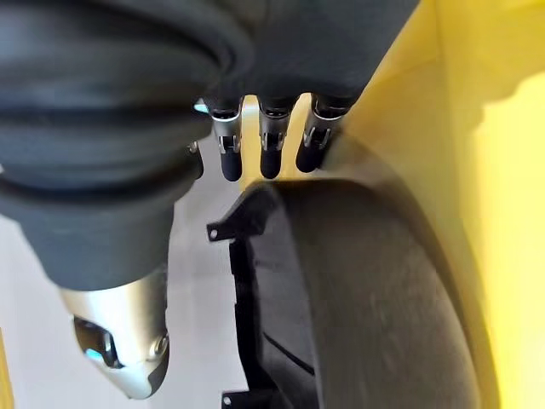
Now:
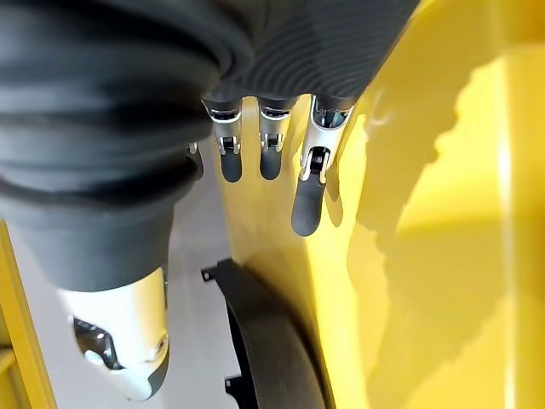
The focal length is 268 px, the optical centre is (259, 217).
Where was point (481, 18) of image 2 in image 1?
out of view
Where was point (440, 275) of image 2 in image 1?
out of view
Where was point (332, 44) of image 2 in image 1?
on the gripper
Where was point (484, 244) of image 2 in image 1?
out of view
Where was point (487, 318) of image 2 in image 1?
out of view
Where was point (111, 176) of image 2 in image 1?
on the gripper
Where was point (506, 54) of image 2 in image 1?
out of view
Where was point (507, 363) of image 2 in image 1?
out of view
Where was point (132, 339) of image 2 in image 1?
on the gripper
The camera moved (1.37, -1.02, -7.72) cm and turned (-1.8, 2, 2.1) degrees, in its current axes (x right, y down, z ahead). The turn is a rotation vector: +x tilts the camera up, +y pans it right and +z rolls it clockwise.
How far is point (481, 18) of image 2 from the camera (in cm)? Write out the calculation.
Same point in image 1: out of view, so can't triangulate
Depth ≈ 7.6 cm
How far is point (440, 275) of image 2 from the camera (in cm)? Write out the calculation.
Same point in image 1: out of view, so can't triangulate
Depth ≈ 10.5 cm
